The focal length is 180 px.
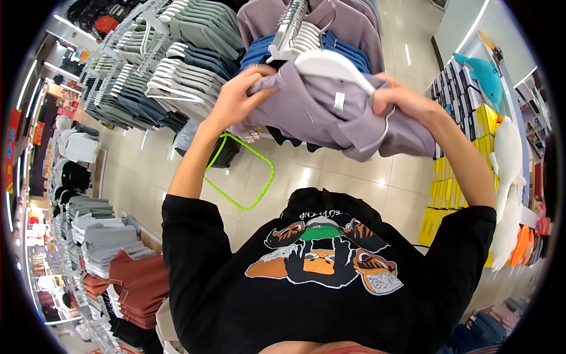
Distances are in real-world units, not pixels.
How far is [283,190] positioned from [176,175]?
1.227m

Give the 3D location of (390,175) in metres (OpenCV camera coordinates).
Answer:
(0.932, -0.007, 1.343)

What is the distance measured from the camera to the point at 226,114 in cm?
30.7

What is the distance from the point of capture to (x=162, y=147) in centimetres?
190.9

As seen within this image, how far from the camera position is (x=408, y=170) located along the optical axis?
4.348ft

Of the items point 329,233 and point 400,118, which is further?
point 329,233

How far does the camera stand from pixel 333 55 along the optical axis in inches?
7.18

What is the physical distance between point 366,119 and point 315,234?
0.231m

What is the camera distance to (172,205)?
1.044 ft

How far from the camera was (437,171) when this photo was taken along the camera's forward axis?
3.815 ft

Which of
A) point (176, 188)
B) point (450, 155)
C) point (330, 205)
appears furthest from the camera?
point (330, 205)

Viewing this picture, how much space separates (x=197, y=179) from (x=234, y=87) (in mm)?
193

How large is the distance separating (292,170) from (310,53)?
1348 millimetres

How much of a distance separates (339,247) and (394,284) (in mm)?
120

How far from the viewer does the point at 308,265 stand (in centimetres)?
24.3

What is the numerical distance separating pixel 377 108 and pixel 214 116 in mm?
277

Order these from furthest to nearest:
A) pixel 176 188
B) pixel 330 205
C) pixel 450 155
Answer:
1. pixel 330 205
2. pixel 176 188
3. pixel 450 155

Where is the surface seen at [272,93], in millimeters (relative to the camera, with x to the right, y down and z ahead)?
(-15, -152, 308)

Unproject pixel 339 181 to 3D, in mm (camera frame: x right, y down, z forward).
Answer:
(469, 40, 1415)

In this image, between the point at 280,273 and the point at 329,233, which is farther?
the point at 329,233

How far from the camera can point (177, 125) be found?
1118 millimetres

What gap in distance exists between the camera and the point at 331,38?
1.359 ft

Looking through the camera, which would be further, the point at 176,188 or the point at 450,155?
the point at 176,188
